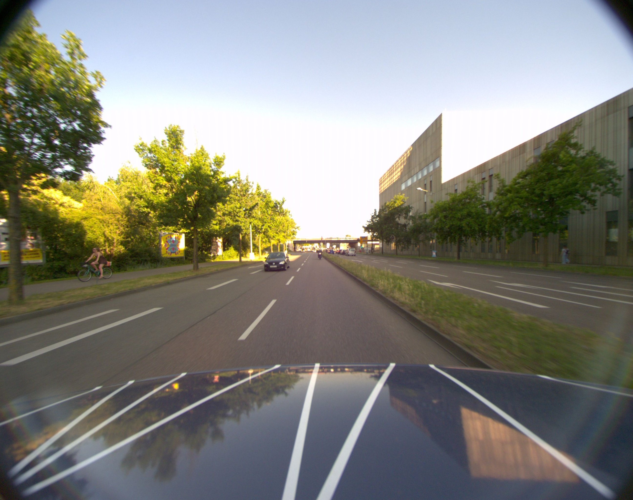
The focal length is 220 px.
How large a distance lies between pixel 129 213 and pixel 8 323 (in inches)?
587

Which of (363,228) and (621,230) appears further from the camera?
(363,228)

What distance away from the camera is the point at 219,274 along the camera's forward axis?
16546mm

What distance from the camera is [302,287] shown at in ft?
31.9

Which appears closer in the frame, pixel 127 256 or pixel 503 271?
pixel 503 271

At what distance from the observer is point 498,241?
2921 cm

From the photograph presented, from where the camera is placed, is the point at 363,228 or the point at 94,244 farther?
the point at 363,228

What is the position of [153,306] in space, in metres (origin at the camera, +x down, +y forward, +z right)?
(1.73, 7.16, -5.30)

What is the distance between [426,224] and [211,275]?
107 feet

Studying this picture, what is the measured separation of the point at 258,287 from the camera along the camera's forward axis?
32.8 ft

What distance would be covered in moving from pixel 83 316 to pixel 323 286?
24.9 feet

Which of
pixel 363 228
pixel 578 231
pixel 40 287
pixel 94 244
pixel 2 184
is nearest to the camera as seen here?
pixel 2 184

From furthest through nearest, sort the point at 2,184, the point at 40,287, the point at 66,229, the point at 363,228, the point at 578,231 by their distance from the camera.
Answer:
the point at 363,228 > the point at 578,231 > the point at 66,229 > the point at 40,287 > the point at 2,184

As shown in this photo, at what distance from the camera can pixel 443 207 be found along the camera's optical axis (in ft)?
83.2

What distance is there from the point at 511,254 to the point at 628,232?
1012cm

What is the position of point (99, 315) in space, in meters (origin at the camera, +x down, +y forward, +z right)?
(1.77, 6.29, -6.17)

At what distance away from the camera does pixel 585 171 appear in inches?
558

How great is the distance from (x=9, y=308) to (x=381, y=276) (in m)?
12.1

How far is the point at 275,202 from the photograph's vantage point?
3371 centimetres

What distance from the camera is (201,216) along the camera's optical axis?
1561 centimetres

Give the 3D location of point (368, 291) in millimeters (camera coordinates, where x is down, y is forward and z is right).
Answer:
(1346, 7674, 1738)

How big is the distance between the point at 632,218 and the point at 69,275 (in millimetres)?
40804

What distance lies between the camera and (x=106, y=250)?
17.0 m
